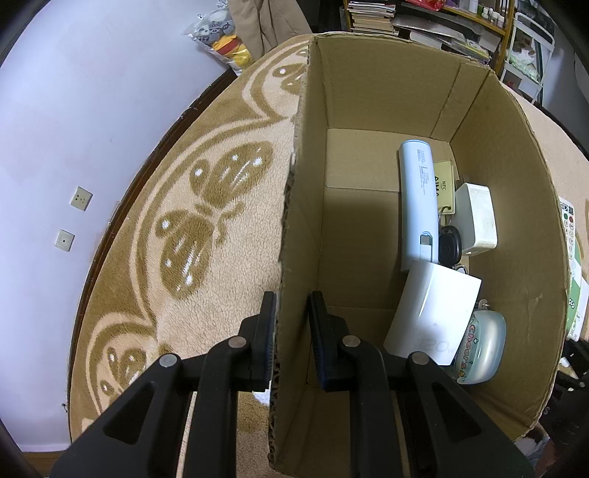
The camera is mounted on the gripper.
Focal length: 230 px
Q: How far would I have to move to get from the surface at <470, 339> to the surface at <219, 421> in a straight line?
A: 5.7 inches
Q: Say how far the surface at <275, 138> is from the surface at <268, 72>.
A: 7.1 inches
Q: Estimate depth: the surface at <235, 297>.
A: 7.6 inches
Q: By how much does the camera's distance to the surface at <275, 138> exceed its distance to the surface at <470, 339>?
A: 5.5 inches
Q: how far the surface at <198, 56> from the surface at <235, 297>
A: 44.9 inches
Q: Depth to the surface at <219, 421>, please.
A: 1.6 inches
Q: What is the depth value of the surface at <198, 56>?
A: 29.2 inches
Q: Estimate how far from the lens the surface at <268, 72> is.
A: 12.0 inches
